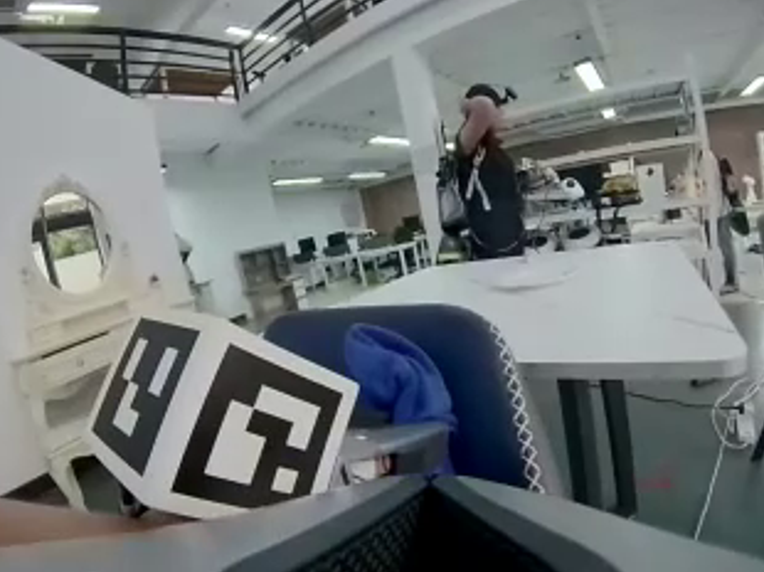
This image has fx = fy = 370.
- how long is the blue cloth at 402,383
Measure in centimeters.
- Around 10 cm, longest side.
- How wide do my fingers need to spread to hold the blue cloth at 402,383 in centimeters?
- Around 5 cm, I'd say.
- What distance is the blue cloth at 402,383 from the camera at in centimeters?
- About 26 cm from the camera.
